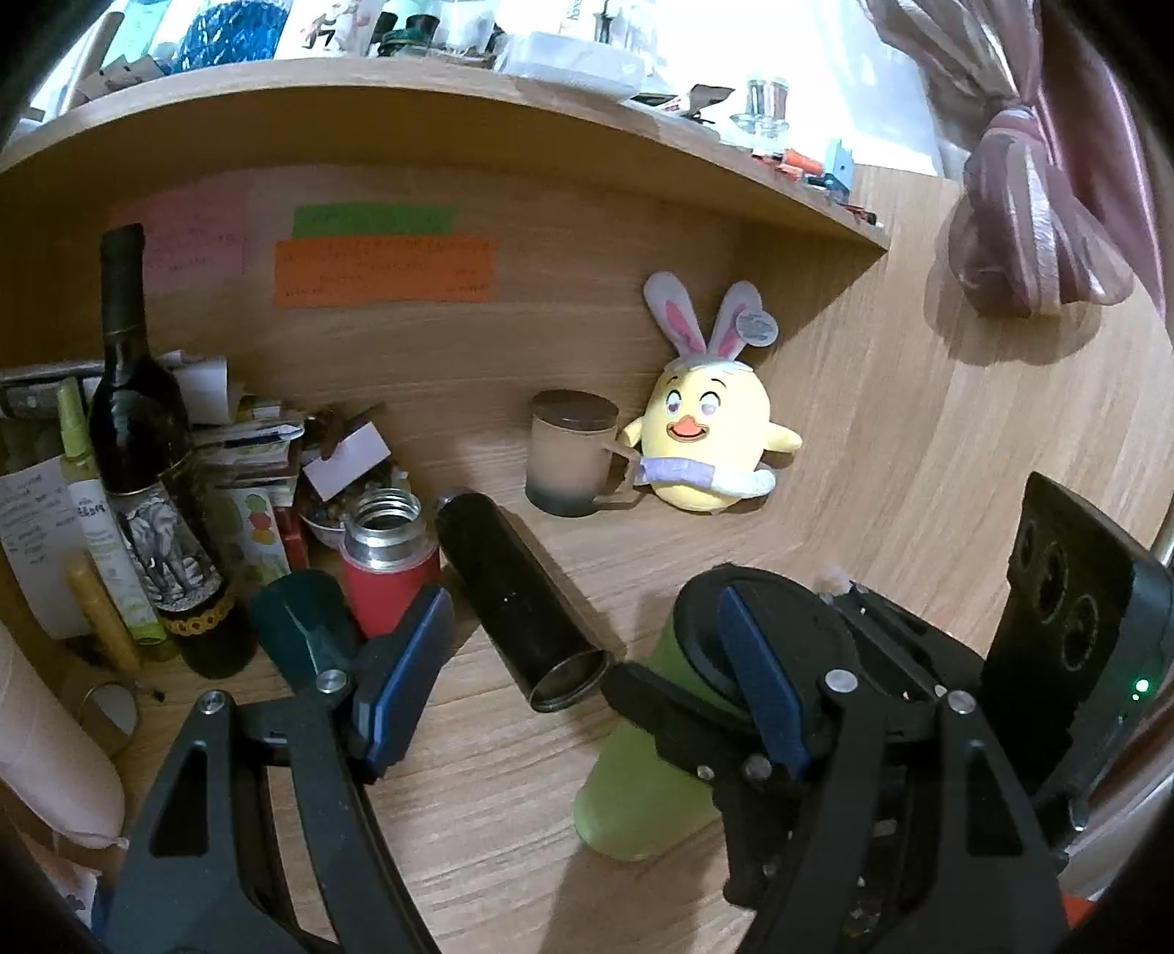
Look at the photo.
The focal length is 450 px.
Jaw opening for the mug seen at (572, 428) in centimetres? Digits only. 11.4
Which is farther out, the black tumbler seen at (532, 627) or the mug seen at (572, 428)? mug
